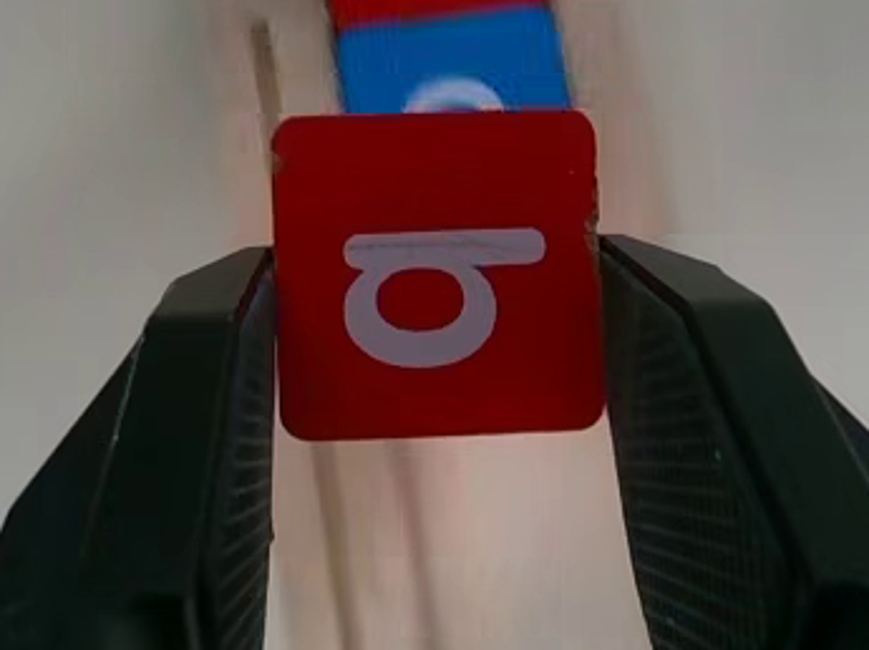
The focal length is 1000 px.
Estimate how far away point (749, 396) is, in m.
0.067
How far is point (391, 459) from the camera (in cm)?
15.4
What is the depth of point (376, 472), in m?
0.154
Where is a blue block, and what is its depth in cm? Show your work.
Location: (464, 61)
Opposite edges: (338, 63), (560, 56)
Apparent size = √((560 − 338)² + (63 − 56)²) = 222 px
True size ≈ 3.4 cm
Depth = focal length × true size ÷ apparent size = 1000 × 3.4 ÷ 222 = 15.3 cm
